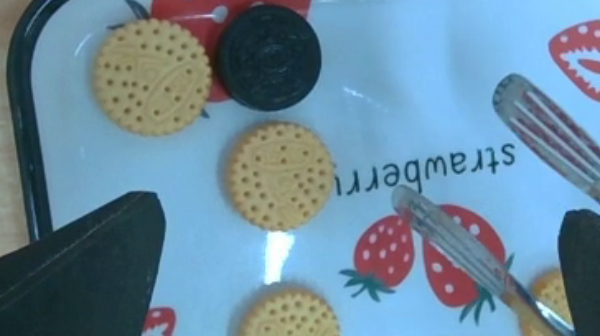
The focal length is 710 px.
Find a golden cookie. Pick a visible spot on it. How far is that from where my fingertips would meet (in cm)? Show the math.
Where the fingertips would meet: pixel (357, 216), depth: about 14.9 cm
Golden cookie: pixel (150, 58), depth: about 29.0 cm
Ahead = object depth - fingertip depth = 29.0 - 14.9 = 14.1 cm
Right of the fingertips: about -8.5 cm
Down from the fingertips: about -4.7 cm
Distance = sqrt(ahead^2 + right^2 + down^2) = sqrt(14.1^2 + (-8.5)^2 + (-4.7)^2) = 17.1 cm
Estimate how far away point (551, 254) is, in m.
0.383
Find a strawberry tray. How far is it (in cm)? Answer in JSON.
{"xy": [432, 22], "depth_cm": 35.3}
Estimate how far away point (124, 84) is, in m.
0.287
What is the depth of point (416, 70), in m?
0.350
